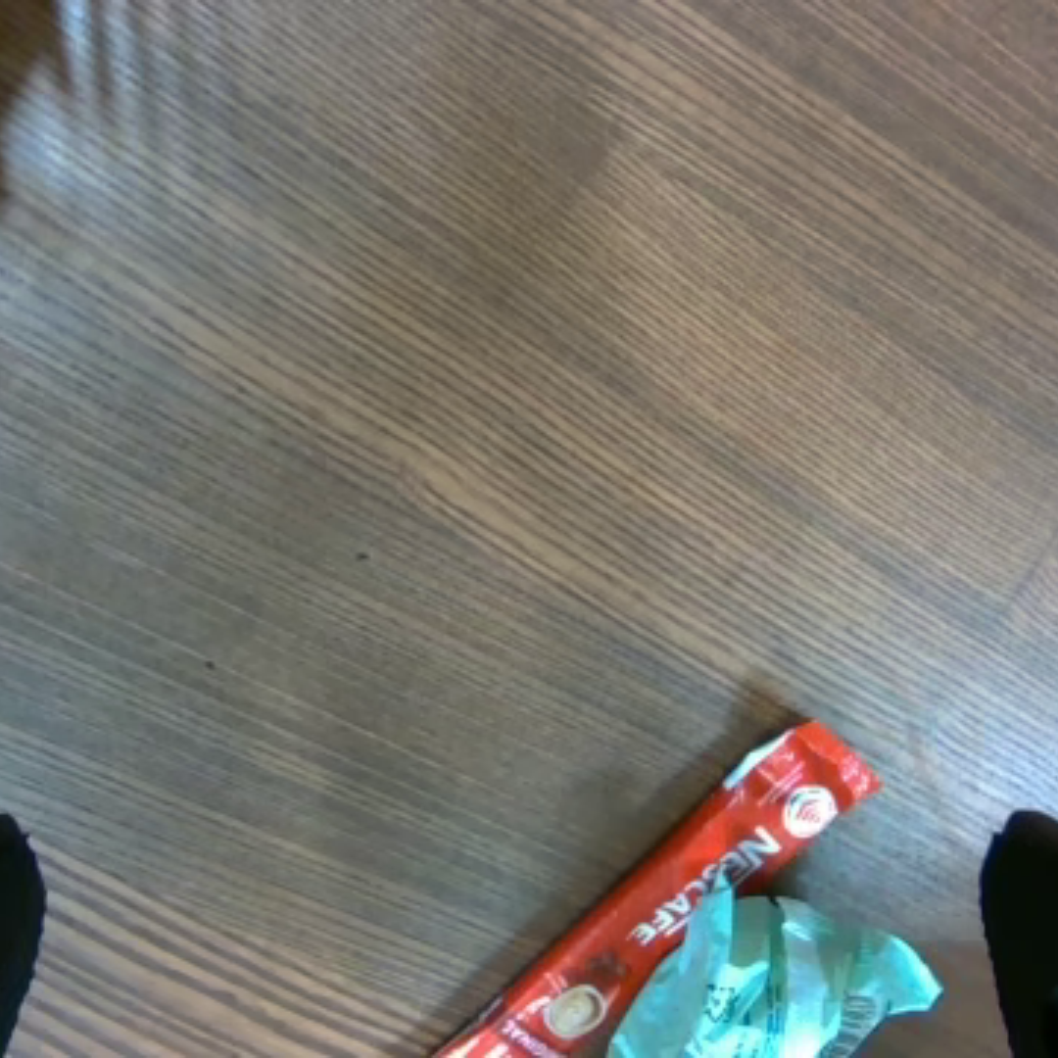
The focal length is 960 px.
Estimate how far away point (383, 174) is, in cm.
21.9
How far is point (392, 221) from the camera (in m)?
0.22
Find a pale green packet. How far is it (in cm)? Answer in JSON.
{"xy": [780, 983], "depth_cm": 22.4}
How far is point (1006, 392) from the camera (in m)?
0.25
